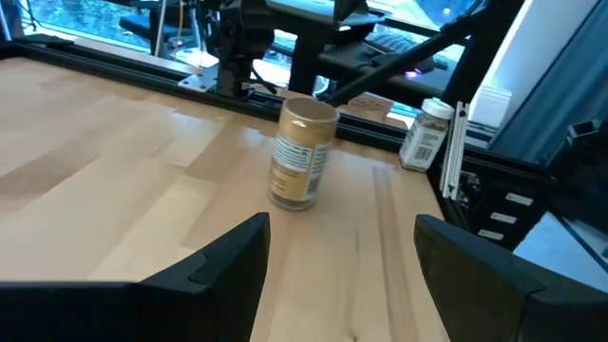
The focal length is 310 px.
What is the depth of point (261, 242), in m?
0.092
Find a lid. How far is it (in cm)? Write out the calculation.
Pixel: (438, 108)
Endpoints: (424, 101), (451, 115)
Size in pixels = sqrt((451 - 424)^2 + (115 - 101)^2) = 30 px
Physical size: about 4.3 cm
Distance = focal length * physical size / size in pixels = 310 * 4.3 / 30 = 44.4 cm
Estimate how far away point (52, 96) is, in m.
0.435
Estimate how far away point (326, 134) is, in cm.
29.3
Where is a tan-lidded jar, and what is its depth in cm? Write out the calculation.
Pixel: (309, 117)
Endpoints: (286, 208), (313, 99)
Size in pixels = sqrt((313 - 286)^2 + (208 - 99)^2) = 112 px
Physical size: about 12.0 cm
Distance = focal length * physical size / size in pixels = 310 * 12.0 / 112 = 33.2 cm
